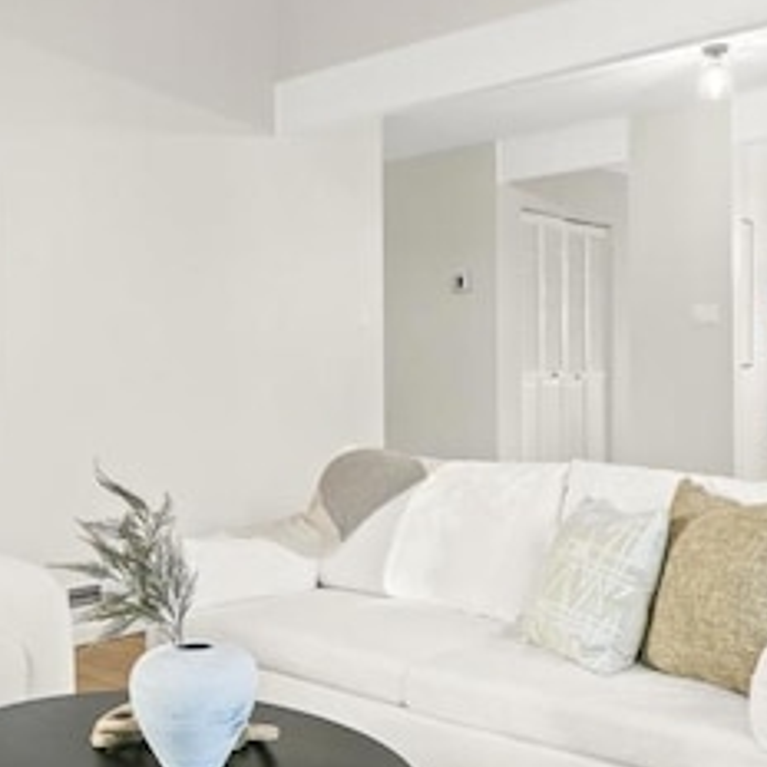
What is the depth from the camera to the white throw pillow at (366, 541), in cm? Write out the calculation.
Edges: (410, 487), (376, 594)
Actual span across the view ≈ 33.7 cm
Span in the image = √((410 - 376)² + (594 - 487)²) = 112 px
Focal length ≈ 1200 px
Depth = focal length × actual span / span in the image = 1200 × 33.7 / 112 = 361.1 cm
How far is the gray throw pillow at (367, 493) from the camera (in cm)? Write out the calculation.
Edges: (334, 533), (424, 461)
Actual span across the view ≈ 36.7 cm
Span in the image = √((424 - 334)² + (533 - 461)²) = 115 px
Depth = focal length × actual span / span in the image = 1200 × 36.7 / 115 = 383.0 cm
